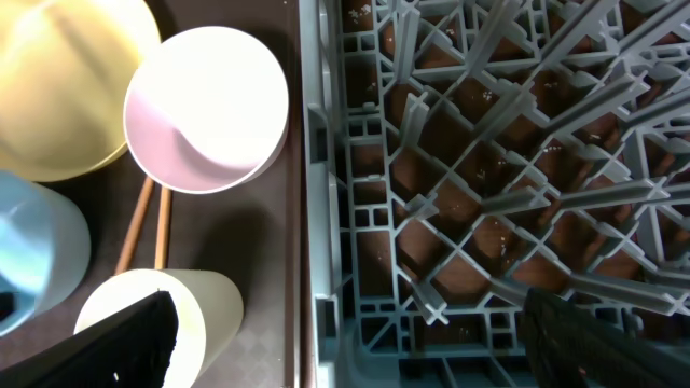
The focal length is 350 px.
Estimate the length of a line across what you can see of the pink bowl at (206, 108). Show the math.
True span ≈ 11.6 cm
Edge pixels: (124, 109), (288, 109)
Apparent span = 288 - 124 = 164 px
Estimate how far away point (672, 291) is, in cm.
21.5
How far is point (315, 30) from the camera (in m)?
0.179
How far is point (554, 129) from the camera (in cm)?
23.9
